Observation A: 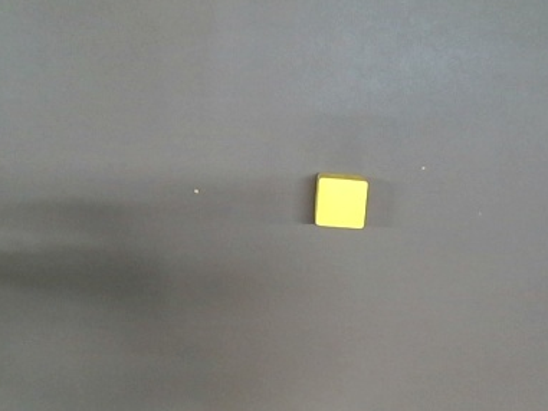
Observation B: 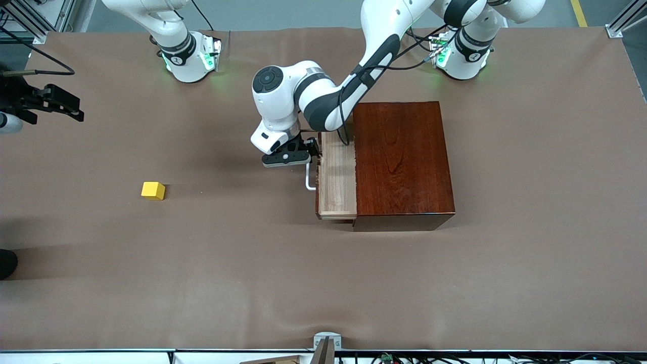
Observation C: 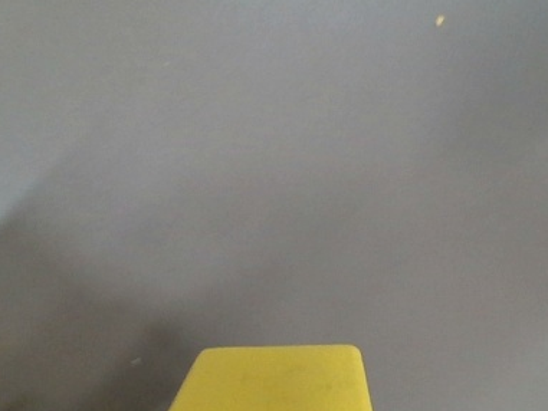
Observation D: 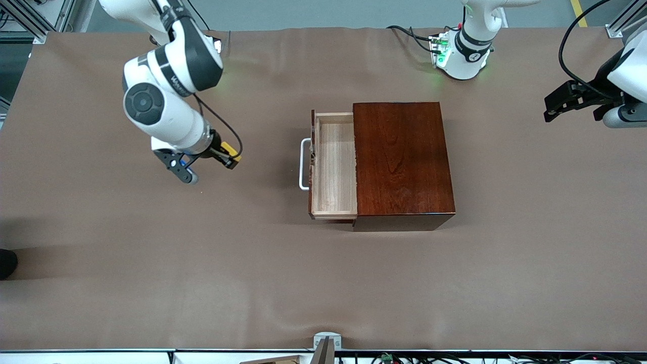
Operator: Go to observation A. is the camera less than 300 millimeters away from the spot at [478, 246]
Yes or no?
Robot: no
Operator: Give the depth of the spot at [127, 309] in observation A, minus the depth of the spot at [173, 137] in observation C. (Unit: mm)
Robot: 276 millimeters
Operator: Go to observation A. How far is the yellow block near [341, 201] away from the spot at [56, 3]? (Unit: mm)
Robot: 352 millimeters
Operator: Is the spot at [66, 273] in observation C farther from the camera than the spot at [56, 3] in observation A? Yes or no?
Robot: no
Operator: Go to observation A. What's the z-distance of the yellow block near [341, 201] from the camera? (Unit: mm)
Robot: 565 millimeters
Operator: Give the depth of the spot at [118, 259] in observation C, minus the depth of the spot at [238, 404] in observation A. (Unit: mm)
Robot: -271 millimeters
